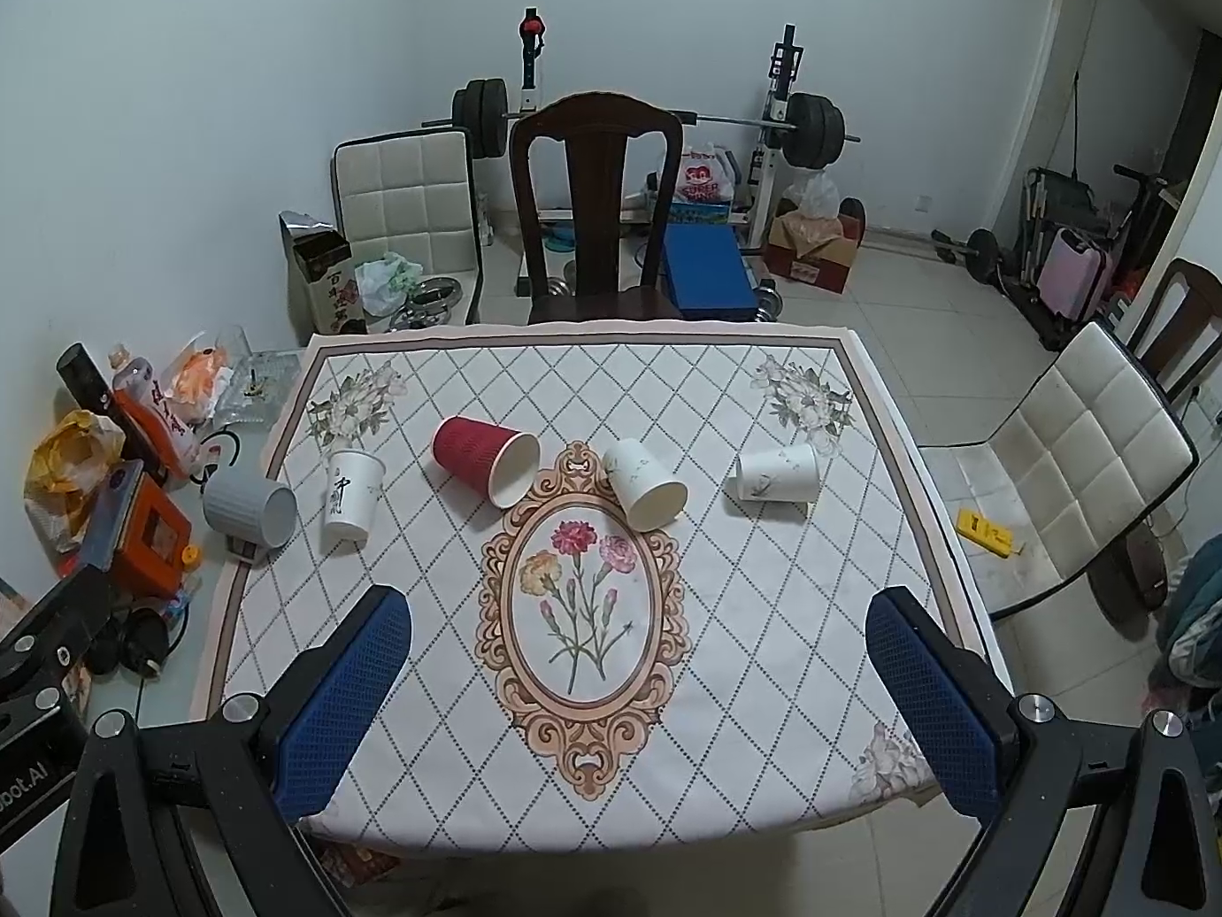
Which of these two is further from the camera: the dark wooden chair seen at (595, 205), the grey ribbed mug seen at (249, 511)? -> It would be the dark wooden chair.
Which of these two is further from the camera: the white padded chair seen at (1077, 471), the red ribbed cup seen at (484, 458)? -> It would be the white padded chair.
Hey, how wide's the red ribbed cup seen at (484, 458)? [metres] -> About 0.080 m.
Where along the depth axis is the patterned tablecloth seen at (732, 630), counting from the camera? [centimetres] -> Maybe 54.0 cm.
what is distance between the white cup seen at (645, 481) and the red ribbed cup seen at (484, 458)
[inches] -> Around 6.9 in, point to point.
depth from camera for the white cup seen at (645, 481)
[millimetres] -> Approximately 578 mm.
